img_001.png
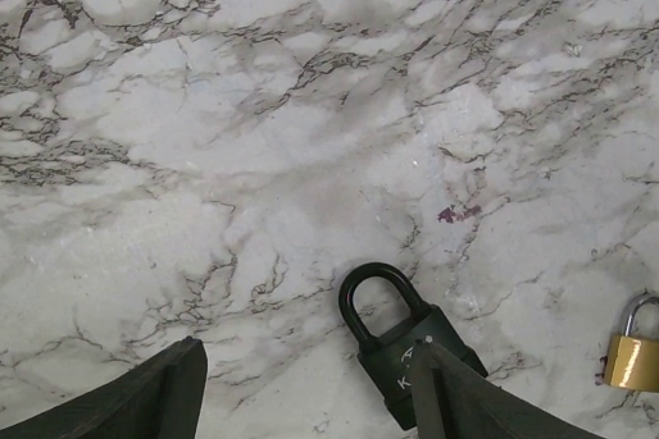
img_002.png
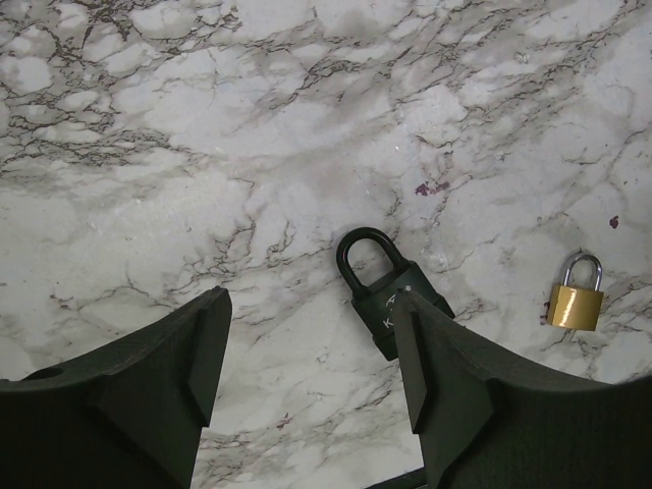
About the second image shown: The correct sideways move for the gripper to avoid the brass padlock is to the left.
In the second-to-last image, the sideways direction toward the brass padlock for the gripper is right.
